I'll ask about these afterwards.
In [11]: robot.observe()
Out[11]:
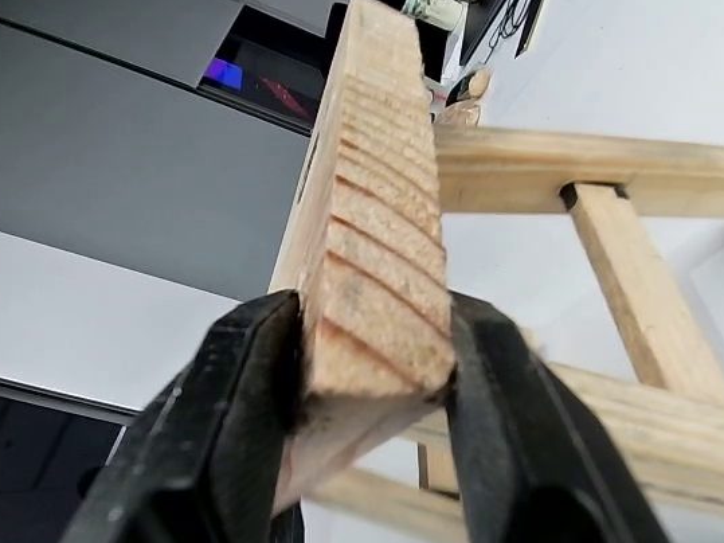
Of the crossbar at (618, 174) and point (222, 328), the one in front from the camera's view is point (222, 328).
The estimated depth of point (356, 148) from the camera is 4.3 inches.
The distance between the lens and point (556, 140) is 6.6 inches.
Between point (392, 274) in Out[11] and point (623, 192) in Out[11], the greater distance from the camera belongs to point (623, 192) in Out[11].
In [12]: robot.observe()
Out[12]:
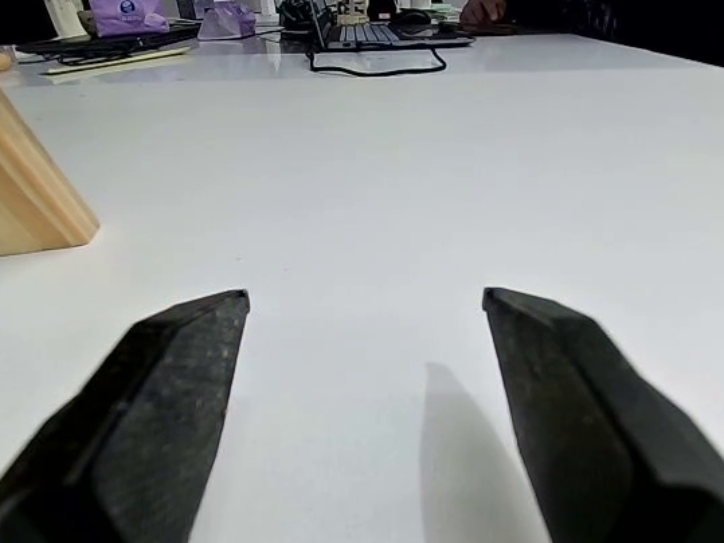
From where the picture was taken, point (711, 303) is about 5.6 inches away.
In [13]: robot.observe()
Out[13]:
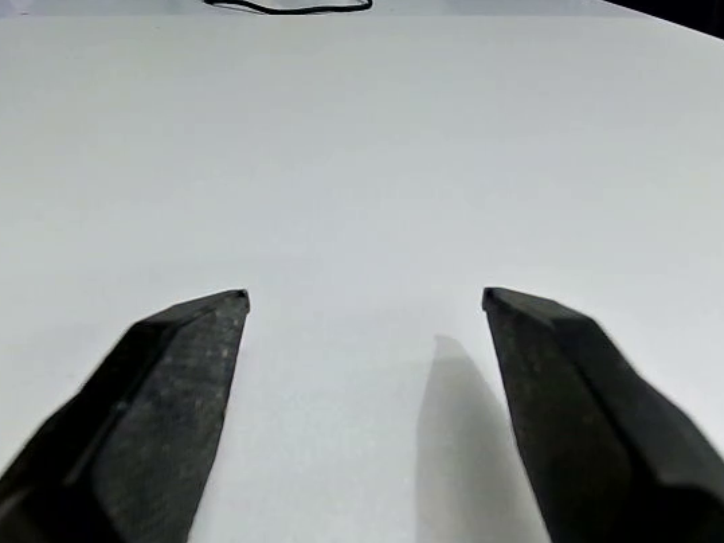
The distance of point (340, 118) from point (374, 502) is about 7.5 inches.
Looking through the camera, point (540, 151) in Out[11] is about 6.5 inches away.
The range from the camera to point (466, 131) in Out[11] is 6.5 inches.
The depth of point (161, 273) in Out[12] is 6.9 inches.
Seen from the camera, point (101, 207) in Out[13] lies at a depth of 6.3 inches.
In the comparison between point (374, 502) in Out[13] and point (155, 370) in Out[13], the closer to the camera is point (155, 370) in Out[13].
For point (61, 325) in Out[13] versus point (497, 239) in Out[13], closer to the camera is point (61, 325) in Out[13].
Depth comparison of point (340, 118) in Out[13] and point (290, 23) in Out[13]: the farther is point (290, 23) in Out[13].
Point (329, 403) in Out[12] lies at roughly 4.6 inches from the camera.
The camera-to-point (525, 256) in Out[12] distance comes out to 6.8 inches.
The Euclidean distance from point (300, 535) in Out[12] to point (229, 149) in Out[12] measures 10.2 inches.
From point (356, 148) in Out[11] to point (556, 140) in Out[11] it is 4.1 inches.
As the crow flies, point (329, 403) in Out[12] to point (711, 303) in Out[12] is 5.5 inches.
